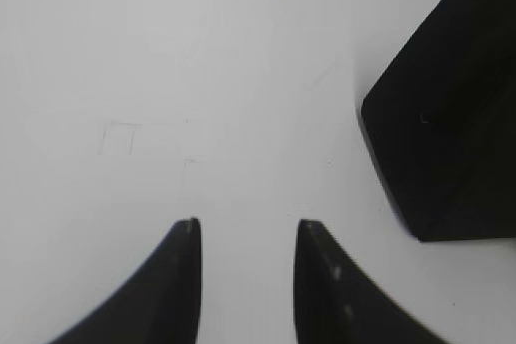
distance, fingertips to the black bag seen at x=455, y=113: 29.6 centimetres
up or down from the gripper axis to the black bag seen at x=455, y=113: down
